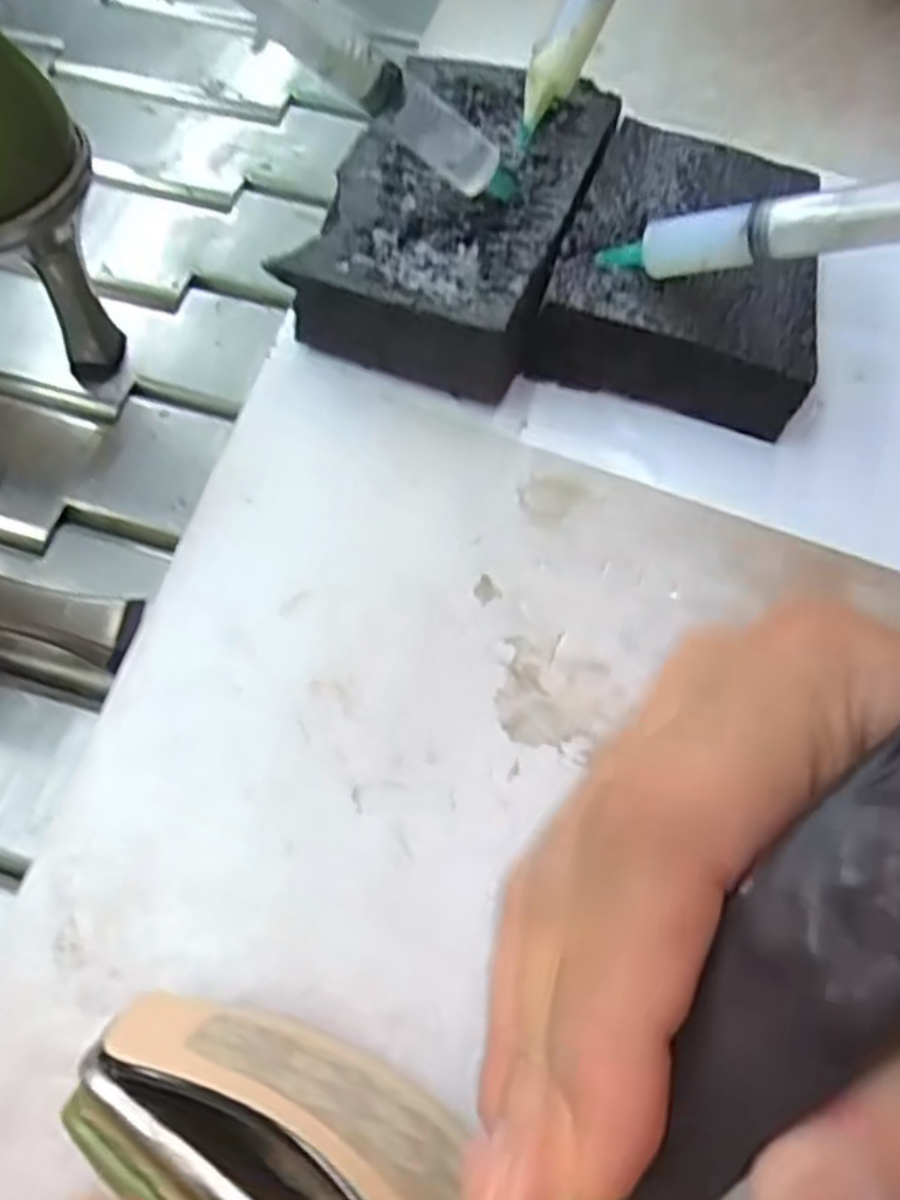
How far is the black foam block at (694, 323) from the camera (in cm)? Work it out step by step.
Edges: (541, 300), (816, 378)
Actual size ≈ 9.9 cm
Size in the image = √((816 - 541)² + (378 - 300)²) = 286 px
Focal length ≈ 930 px
Distance from the camera = focal length × actual size / size in the image = 930 × 9.9 / 286 = 32.2 cm
